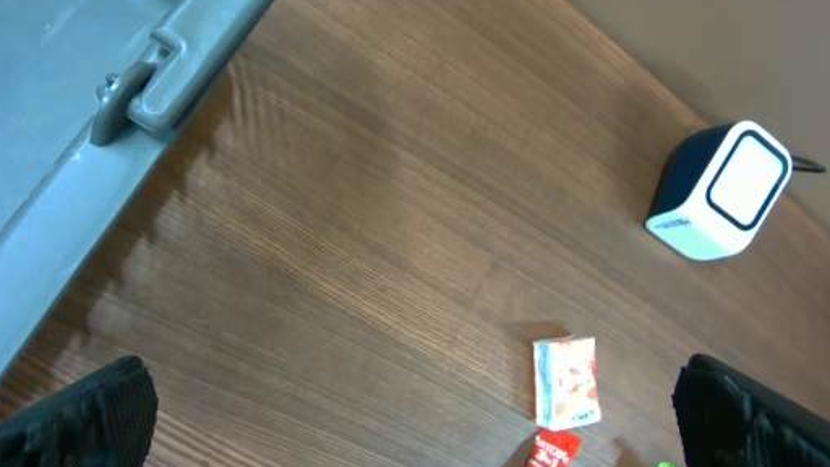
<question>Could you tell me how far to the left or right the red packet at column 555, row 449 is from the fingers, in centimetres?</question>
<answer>11.7 centimetres to the right</answer>
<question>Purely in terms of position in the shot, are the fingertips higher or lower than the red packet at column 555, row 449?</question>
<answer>higher</answer>
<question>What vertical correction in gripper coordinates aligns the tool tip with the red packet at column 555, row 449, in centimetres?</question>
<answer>31.8 centimetres down</answer>
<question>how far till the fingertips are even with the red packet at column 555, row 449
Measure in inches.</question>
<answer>about 9.3 inches</answer>
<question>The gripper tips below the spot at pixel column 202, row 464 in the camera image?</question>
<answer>no</answer>
